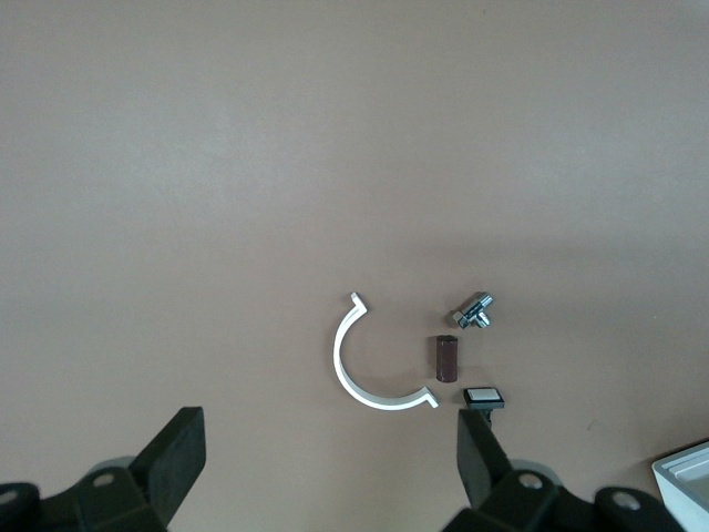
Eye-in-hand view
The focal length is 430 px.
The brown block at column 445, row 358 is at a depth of 23.4 inches.
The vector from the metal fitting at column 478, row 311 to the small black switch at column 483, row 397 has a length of 4.8 inches.
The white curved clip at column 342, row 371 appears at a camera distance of 23.8 inches.
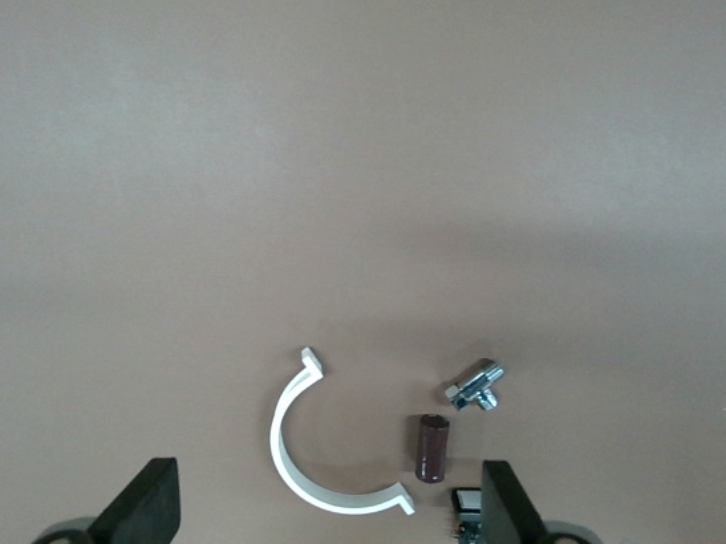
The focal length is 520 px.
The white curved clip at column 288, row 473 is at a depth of 19.5 inches.
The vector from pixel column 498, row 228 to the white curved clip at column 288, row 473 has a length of 12.2 inches.
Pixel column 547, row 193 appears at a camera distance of 18.8 inches.
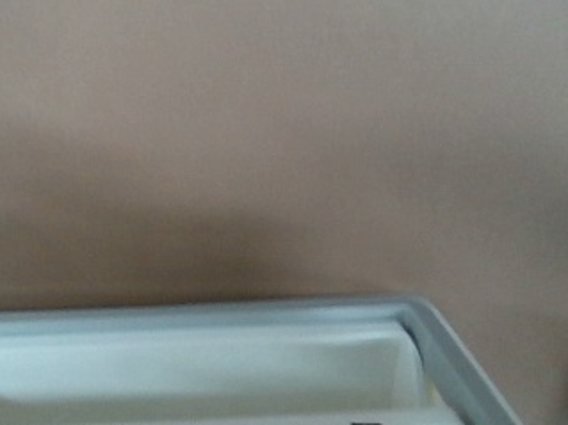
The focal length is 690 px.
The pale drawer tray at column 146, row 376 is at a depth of 13.5 inches.
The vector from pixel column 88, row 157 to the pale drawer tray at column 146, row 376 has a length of 4.5 inches.
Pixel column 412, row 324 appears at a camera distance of 14.2 inches.
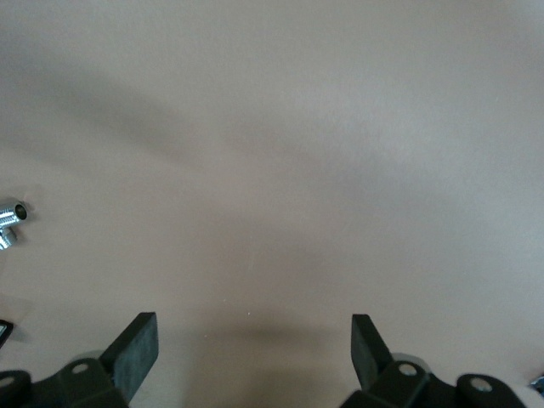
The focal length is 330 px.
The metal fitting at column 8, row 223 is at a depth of 11.2 inches.
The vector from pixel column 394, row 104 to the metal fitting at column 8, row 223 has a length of 14.4 inches.
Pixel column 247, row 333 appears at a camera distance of 15.9 inches.
